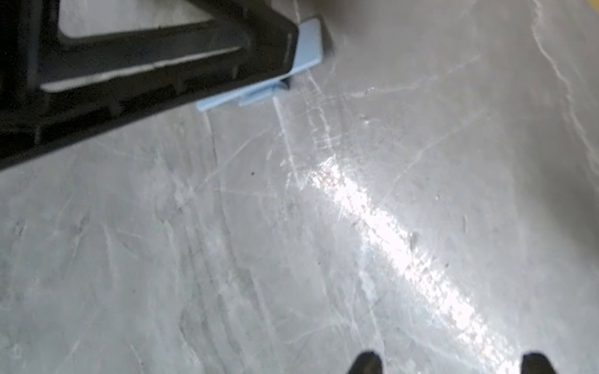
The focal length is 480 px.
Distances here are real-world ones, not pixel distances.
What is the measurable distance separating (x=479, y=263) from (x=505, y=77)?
57 mm

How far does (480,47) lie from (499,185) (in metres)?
0.041

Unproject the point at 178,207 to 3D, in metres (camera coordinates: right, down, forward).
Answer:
(-0.045, 0.006, 0.222)

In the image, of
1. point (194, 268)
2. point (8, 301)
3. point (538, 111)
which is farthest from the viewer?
point (8, 301)

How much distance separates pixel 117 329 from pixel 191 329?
0.137 ft

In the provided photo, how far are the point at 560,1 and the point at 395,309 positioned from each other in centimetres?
11.1

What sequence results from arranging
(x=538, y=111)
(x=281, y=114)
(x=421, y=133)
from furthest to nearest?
(x=281, y=114), (x=421, y=133), (x=538, y=111)

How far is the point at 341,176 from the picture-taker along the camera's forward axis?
17.6 cm

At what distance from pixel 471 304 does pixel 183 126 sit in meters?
0.131

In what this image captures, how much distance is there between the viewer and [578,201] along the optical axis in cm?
13.0

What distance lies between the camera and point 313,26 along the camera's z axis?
17.0 cm

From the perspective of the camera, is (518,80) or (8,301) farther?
(8,301)

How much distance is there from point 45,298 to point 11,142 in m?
0.165

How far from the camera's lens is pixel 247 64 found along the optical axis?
14.7 centimetres

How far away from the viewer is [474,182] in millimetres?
148

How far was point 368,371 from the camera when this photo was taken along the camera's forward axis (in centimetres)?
9.4

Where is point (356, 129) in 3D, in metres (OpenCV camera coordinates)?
(0.021, -0.019, 0.170)

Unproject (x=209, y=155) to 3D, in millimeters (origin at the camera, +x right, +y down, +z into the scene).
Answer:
(-32, -13, 209)

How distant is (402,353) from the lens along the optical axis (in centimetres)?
17.3

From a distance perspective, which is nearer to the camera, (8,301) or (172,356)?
(172,356)

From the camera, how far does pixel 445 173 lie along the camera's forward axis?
0.153 metres

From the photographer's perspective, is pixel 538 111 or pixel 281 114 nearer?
pixel 538 111

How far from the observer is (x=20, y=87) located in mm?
126
